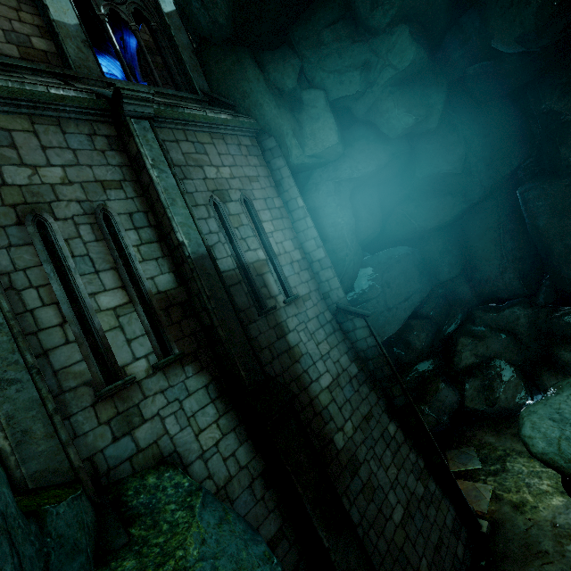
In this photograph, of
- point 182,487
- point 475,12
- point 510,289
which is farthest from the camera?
point 510,289

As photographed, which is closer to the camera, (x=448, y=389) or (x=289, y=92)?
(x=289, y=92)

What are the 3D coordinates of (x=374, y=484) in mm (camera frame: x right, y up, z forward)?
(2168, -4848, 6973)

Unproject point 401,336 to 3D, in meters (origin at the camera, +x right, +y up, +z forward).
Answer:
(5.77, -2.54, 14.16)

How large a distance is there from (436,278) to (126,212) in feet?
44.5

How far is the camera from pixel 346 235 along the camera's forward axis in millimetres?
9555

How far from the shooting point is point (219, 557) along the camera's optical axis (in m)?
3.29

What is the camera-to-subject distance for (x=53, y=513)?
2.96m

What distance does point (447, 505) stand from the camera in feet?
26.9

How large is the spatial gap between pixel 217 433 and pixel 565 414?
587 centimetres

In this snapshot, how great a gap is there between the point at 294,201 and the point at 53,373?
6854 millimetres

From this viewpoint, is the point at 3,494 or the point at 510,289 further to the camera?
the point at 510,289

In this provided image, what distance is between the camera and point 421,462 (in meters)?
8.27

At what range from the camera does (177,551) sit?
3191 millimetres

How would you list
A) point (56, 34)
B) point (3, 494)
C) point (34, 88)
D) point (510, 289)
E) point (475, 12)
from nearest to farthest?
point (3, 494)
point (34, 88)
point (56, 34)
point (475, 12)
point (510, 289)

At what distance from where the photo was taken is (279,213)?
27.3 feet

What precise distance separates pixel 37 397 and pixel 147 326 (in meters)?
1.81

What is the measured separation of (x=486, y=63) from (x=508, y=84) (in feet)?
3.47

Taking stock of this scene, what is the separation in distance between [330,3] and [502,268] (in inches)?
472

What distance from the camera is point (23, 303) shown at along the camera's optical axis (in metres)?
4.18

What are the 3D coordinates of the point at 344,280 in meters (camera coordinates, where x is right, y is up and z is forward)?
(2.12, 0.17, 10.18)

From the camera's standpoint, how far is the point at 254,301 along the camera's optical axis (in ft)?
22.4

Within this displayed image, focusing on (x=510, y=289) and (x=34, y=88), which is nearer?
(x=34, y=88)
